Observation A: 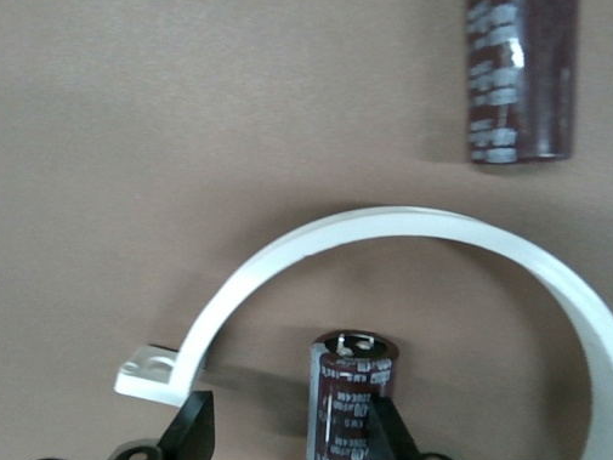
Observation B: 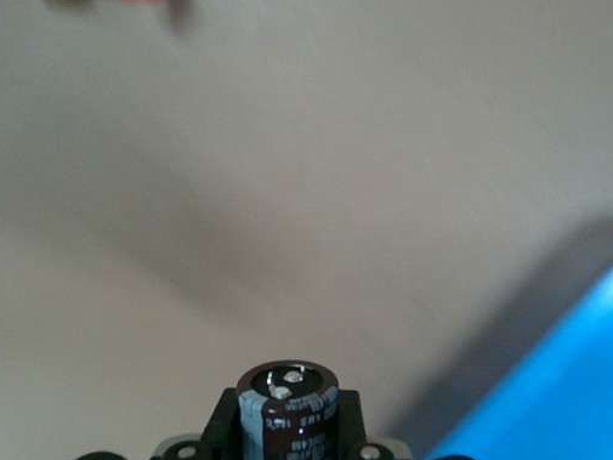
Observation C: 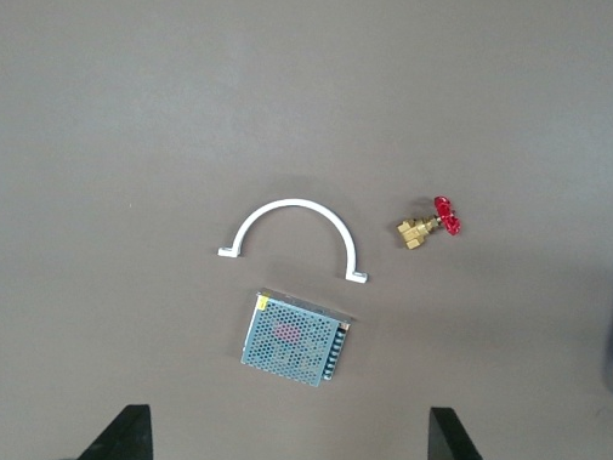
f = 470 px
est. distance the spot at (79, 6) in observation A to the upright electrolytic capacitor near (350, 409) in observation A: 16.3 centimeters.
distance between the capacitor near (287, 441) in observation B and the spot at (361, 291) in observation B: 12.9 centimeters.
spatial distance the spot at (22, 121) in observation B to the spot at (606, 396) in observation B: 33.8 centimeters.
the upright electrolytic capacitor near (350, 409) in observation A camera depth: 14.9 centimeters.
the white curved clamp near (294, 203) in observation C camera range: 60.8 centimeters.
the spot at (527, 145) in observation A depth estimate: 13.3 centimeters.
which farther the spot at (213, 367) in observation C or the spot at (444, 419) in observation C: The spot at (213, 367) in observation C.
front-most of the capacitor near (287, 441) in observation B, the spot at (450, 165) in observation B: The capacitor near (287, 441) in observation B.
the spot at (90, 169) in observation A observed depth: 17.3 centimeters.
